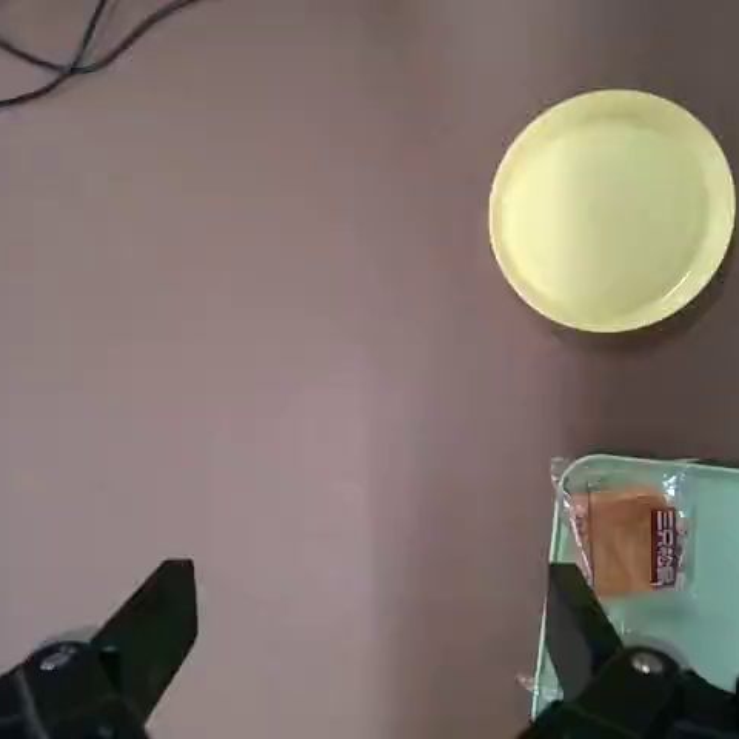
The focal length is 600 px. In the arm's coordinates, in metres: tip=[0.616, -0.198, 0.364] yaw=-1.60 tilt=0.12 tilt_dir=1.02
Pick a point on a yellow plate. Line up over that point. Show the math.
Yellow plate: at (613, 196)
Spot straight below the gripper: (448, 409)
Offset right in the picture ≈ 0.132 m
Offset up in the picture ≈ 0.174 m
Picture right, in the arm's axes = (cos(yaw), sin(yaw)) = (cos(-1.60), sin(-1.60)) = (-0.029, -1.000)
Picture up, in the arm's axes = (-sin(yaw), cos(yaw)) = (1.000, -0.029)
Move = offset right × picture right + offset up × picture up = 0.132 × (-0.029, -1.000) + 0.174 × (1.000, -0.029) = (0.170, -0.137) m
Goal = tip + move = (0.616, -0.198) + (0.170, -0.137) = (0.786, -0.335) m
Distance to move = √(0.170² + (-0.137)²) = 0.218 m
Lined up before the move (within 0.02 m)? 0.218 ≥ 0.02, so no
